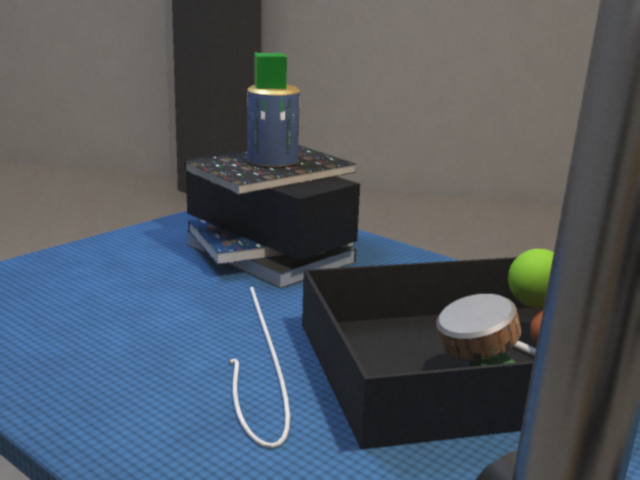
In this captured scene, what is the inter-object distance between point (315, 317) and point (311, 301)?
24 mm

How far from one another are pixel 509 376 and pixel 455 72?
124.73 inches

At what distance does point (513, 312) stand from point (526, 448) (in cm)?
41.1

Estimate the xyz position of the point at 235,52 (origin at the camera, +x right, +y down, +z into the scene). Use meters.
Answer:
(-0.390, -0.866, 3.566)

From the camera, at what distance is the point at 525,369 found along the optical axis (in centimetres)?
73.1

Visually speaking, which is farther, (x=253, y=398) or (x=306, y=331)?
(x=306, y=331)

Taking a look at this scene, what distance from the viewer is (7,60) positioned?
4.060 meters

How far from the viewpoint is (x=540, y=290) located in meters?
0.868

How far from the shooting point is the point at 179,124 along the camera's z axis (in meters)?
3.717

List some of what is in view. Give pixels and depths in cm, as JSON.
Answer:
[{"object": "can", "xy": [273, 127], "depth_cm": 107.8}]

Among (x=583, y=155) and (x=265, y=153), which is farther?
(x=265, y=153)

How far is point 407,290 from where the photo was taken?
38.11 inches

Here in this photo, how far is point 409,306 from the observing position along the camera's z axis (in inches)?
38.46

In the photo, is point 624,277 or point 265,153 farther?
point 265,153

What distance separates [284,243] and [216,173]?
0.135m

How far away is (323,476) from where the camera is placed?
68.0 cm

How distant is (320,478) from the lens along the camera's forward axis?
677mm

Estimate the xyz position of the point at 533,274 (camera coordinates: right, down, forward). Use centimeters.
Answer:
(24.0, 3.9, 86.7)
